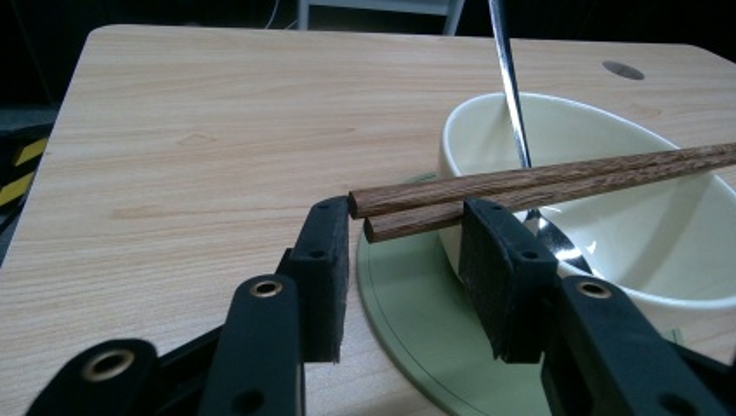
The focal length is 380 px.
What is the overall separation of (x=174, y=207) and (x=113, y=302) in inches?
2.17

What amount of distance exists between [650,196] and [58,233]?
0.273 metres

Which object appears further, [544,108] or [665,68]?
[665,68]

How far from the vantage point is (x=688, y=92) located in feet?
1.414

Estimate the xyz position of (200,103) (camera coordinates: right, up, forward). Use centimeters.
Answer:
(-11.5, 7.2, 25.6)

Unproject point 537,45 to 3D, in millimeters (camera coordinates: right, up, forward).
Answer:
(209, 202, 464)

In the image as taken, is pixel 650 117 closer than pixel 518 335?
No

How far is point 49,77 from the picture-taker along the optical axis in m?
1.131

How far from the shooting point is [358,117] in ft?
0.910

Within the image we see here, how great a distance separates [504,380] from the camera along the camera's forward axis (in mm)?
148

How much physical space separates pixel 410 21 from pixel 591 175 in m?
1.948

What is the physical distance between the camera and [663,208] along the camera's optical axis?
17.1 centimetres

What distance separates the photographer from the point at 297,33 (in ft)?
1.214

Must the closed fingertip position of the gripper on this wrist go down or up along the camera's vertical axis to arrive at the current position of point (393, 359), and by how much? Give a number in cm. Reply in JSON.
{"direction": "down", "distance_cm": 5.3}

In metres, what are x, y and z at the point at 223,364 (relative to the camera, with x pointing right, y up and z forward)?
(-0.020, -0.022, 0.052)

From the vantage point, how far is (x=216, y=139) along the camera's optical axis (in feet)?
0.759

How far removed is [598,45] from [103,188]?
0.586 metres

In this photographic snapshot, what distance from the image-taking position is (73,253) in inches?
6.35

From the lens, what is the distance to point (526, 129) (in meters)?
0.194

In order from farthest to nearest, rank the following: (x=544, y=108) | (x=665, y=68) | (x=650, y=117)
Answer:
(x=665, y=68), (x=650, y=117), (x=544, y=108)

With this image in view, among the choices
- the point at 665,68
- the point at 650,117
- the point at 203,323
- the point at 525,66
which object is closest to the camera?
the point at 203,323

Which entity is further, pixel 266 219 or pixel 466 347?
pixel 266 219

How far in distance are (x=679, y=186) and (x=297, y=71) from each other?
266 millimetres

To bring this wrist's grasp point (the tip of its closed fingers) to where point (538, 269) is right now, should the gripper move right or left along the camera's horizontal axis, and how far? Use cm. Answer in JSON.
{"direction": "right", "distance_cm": 2.3}

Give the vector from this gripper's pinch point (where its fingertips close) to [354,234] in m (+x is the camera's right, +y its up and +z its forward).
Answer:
(-0.017, -0.006, 0.081)

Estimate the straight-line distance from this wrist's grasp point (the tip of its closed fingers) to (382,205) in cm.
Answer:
1.6

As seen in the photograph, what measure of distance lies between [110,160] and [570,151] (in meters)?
0.246
